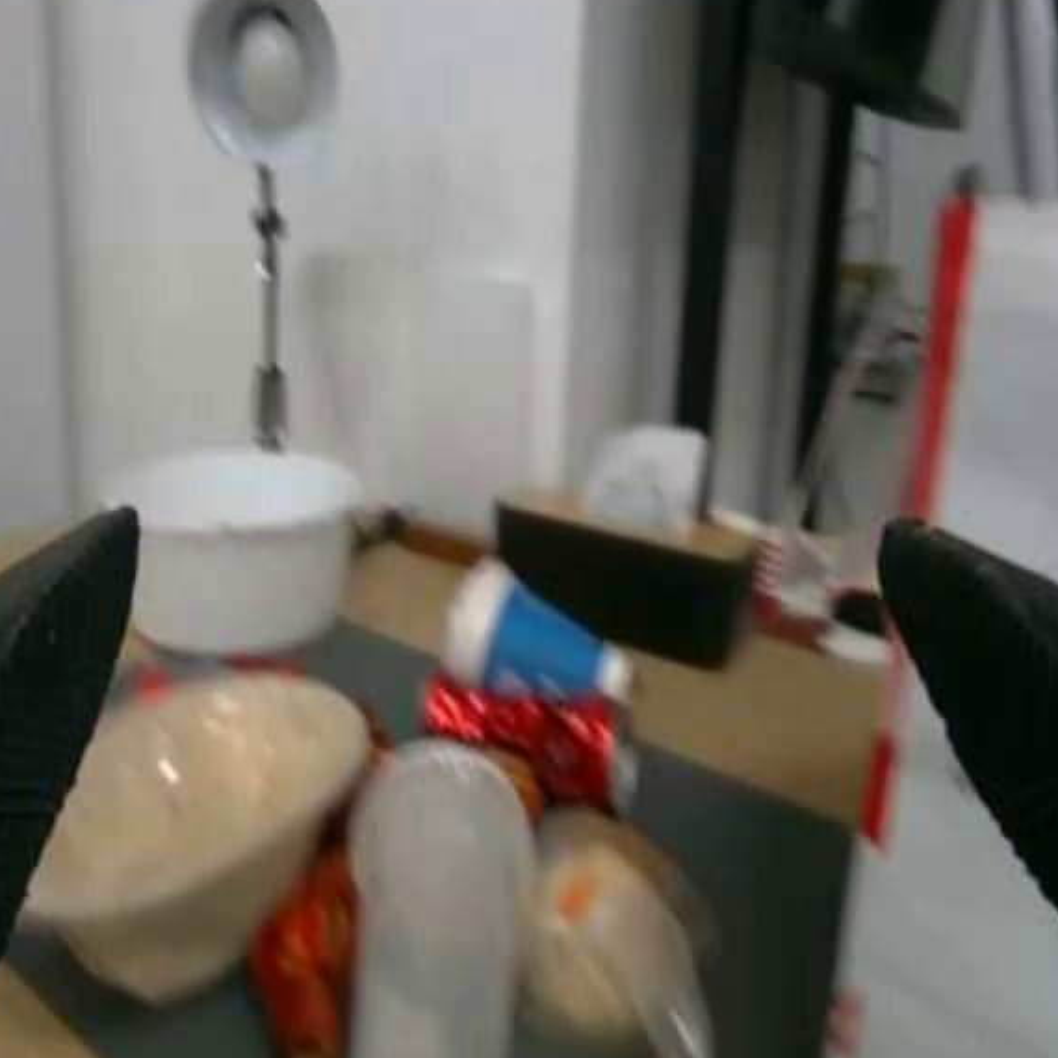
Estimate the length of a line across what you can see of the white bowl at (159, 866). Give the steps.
Real size ≈ 18.3 cm
Edge pixels: (97, 974), (271, 676)
Apparent size = √((271 − 97)² + (974 − 676)²) = 345 px
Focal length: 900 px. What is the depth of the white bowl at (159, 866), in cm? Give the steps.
Distance from the camera = focal length × real size ÷ apparent size = 900 × 18.3 ÷ 345 = 47.7 cm
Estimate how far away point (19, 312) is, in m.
1.368
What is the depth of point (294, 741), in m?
0.533
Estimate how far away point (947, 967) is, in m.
0.284
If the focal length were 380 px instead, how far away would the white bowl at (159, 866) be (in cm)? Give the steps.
Distance from the camera = focal length × real size ÷ apparent size = 380 × 18.3 ÷ 345 = 20.2 cm
